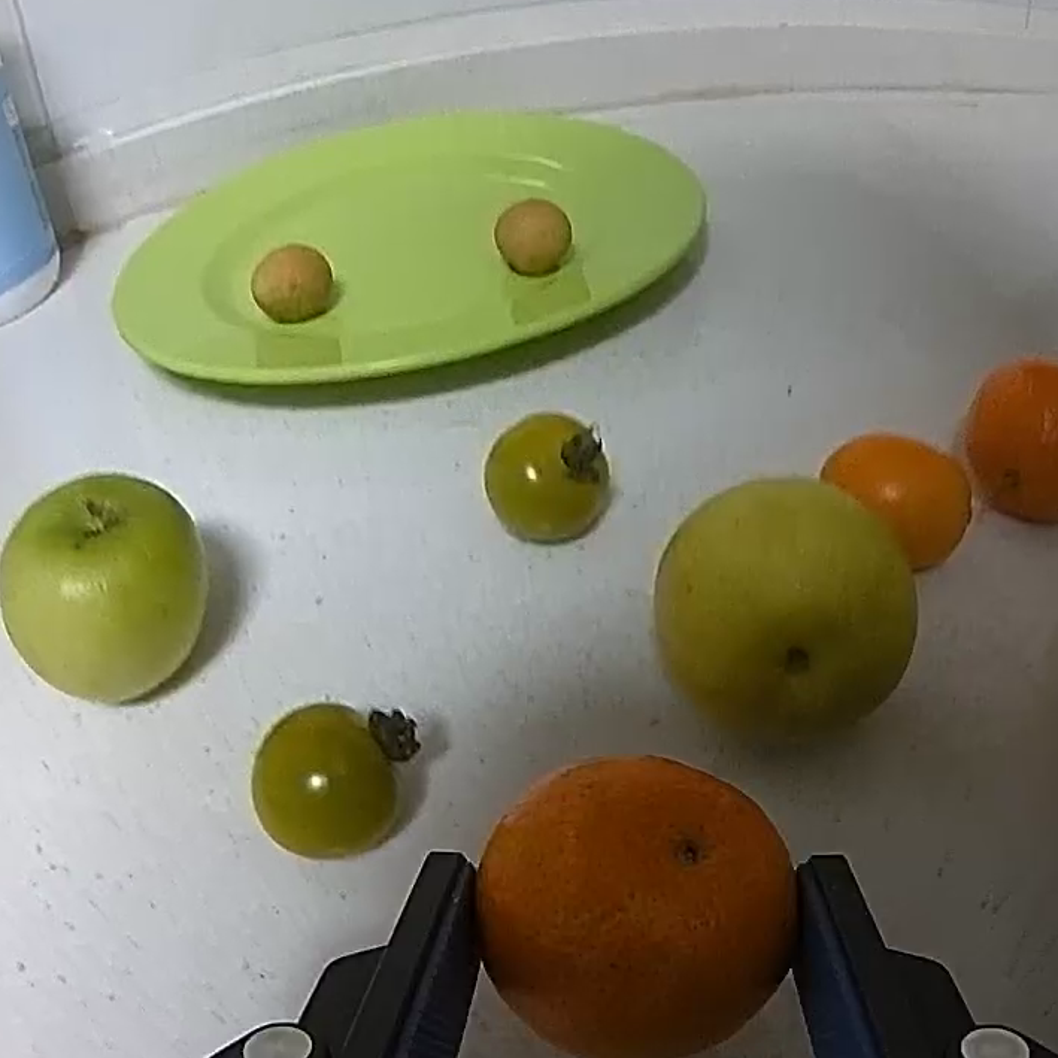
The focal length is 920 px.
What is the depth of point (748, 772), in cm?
17.8
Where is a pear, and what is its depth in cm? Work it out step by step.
Location: (784, 611)
Edges: (652, 608), (918, 608)
Size in the image = 918 - 652 = 266 px
Real size: about 4.8 cm
Distance from the camera = focal length * real size / size in the image = 920 * 4.8 / 266 = 16.6 cm
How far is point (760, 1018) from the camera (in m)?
0.147
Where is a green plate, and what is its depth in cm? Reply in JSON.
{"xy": [617, 185], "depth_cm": 32.5}
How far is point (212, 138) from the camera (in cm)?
36.6
